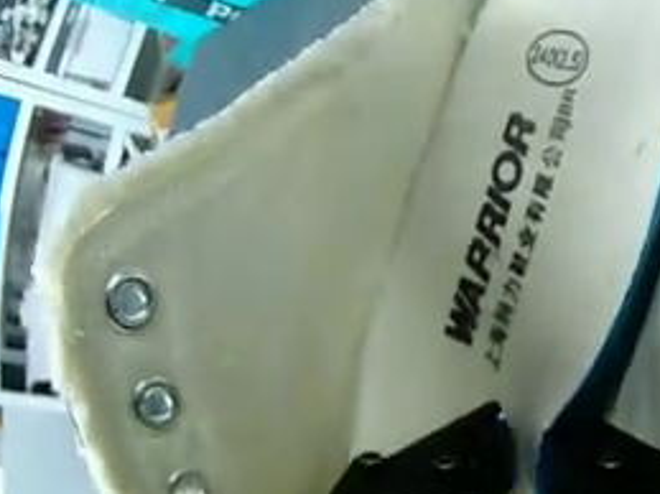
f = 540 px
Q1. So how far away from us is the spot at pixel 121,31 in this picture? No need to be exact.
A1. 1.91 m

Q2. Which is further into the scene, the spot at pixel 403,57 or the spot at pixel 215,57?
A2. the spot at pixel 215,57

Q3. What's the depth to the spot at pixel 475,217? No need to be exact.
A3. 0.11 m

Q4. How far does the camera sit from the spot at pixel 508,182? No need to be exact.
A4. 0.10 m

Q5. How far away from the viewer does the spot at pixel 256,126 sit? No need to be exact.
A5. 0.11 m

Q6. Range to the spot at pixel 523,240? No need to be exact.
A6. 0.10 m

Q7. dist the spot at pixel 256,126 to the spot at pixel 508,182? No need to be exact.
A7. 0.05 m

